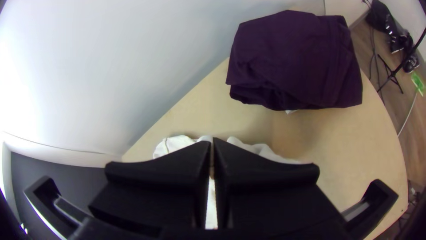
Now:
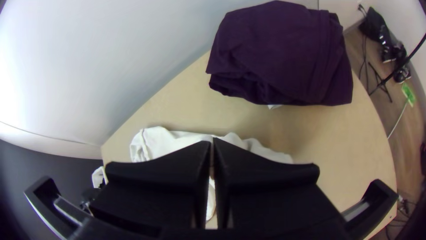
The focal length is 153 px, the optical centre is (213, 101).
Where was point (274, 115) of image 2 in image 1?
[291, 119]
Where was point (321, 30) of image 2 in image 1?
[330, 37]
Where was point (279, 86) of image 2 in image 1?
[295, 93]
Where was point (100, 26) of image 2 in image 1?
[116, 43]
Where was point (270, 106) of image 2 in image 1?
[287, 111]
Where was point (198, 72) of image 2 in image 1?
[217, 81]
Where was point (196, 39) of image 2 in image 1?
[211, 48]
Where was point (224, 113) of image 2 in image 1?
[244, 119]
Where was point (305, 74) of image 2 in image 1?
[318, 81]
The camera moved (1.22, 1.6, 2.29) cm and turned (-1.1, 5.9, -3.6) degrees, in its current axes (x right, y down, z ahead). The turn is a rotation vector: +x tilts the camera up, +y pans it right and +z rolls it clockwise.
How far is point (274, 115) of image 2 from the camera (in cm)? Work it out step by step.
Match in image 1: (291, 119)
Lens distortion: too large to triangulate
Depth by eye ≈ 33.1 cm
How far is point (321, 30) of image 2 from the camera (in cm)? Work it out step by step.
Match in image 1: (330, 37)
Lens distortion: too large to triangulate
Depth by eye ≈ 19.9 cm
